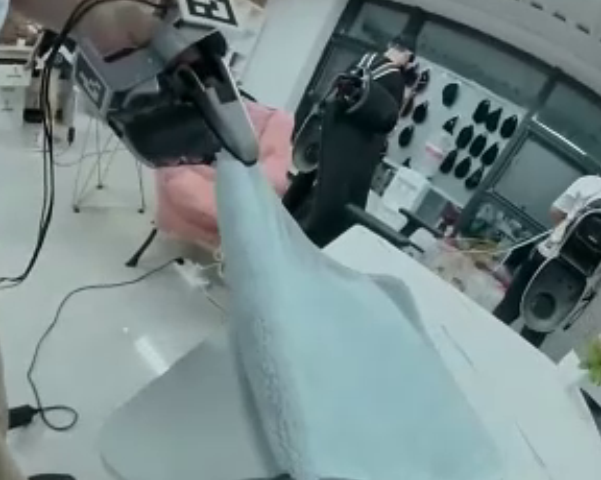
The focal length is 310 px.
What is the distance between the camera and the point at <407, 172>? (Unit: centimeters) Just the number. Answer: 303.2
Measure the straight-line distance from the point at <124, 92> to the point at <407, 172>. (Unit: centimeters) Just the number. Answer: 306.5
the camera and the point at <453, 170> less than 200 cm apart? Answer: no
